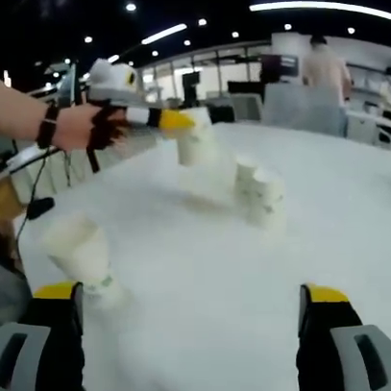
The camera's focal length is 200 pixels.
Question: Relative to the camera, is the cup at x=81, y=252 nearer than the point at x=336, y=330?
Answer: nope

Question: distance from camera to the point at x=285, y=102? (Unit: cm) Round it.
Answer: 97 centimetres

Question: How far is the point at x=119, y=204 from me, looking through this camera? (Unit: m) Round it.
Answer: 0.45 metres

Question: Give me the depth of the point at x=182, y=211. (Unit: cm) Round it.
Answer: 40 centimetres

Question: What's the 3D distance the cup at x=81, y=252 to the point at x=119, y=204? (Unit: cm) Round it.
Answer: 29 centimetres

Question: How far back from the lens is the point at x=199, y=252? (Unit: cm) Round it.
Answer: 30 centimetres

